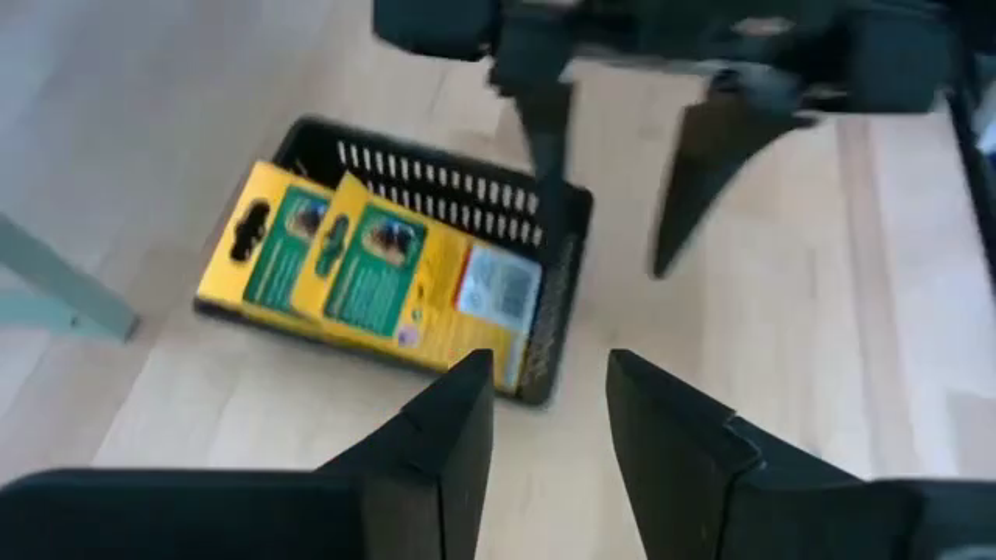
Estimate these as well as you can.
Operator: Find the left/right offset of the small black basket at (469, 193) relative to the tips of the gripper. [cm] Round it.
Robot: left: 3cm
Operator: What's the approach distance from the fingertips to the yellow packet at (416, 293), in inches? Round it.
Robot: about 5in
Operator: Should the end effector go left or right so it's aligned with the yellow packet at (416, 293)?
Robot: left
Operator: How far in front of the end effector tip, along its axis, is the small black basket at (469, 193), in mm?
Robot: about 154mm
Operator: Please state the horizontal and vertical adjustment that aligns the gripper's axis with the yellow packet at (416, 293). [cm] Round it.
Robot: left: 5cm; down: 3cm
